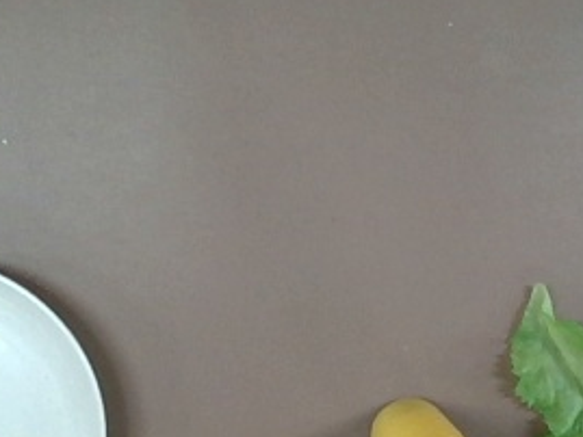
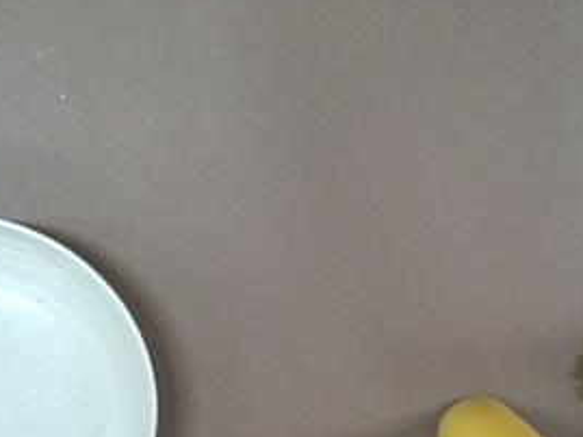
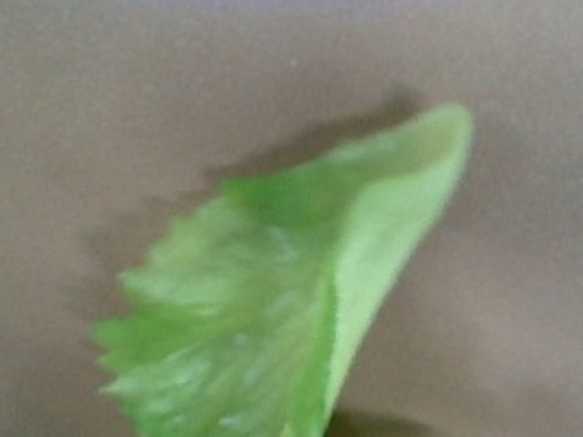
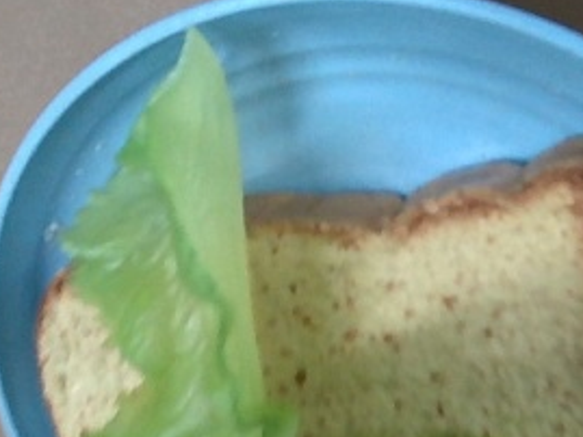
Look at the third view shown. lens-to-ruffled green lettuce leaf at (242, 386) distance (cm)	13.1
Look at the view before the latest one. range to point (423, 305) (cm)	13.2
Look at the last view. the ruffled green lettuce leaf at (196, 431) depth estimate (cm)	15.7
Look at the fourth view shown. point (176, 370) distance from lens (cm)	16.1
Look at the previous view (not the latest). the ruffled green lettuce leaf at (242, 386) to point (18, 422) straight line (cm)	4.6
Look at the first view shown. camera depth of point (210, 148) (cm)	50.1
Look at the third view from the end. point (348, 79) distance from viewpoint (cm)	46.0
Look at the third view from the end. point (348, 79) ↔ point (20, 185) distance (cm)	18.4
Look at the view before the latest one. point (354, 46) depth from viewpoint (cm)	12.0
